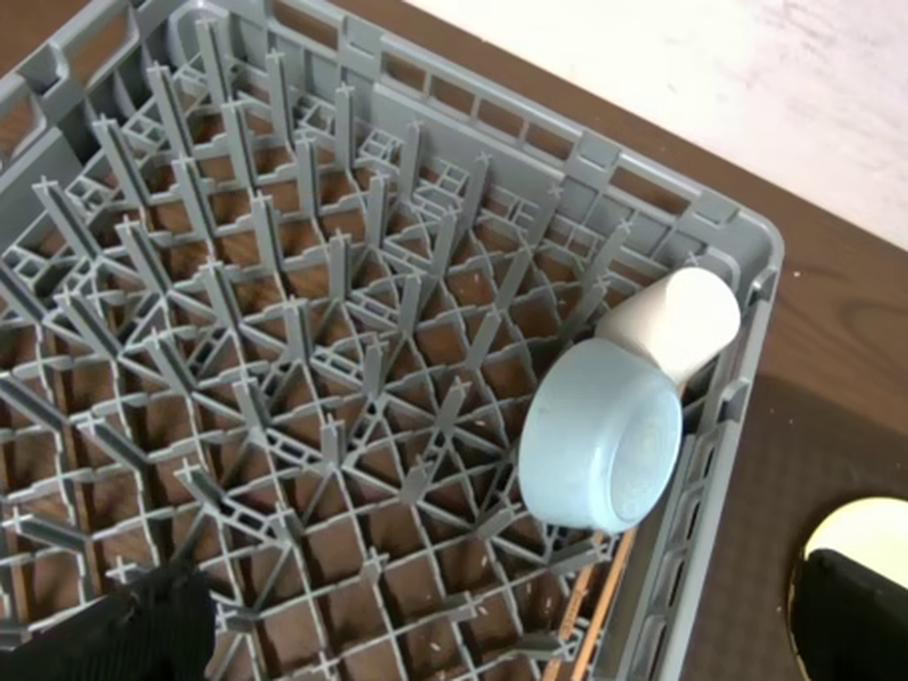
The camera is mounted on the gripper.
Question: How far to the side of the end effector does the blue bowl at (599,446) lie?
a: right by 0.06m
b: left by 0.06m
Answer: a

Question: How far does the arm still need to advance before the fingertips are even with the blue bowl?
a: 0.22m
b: 0.11m
Answer: a

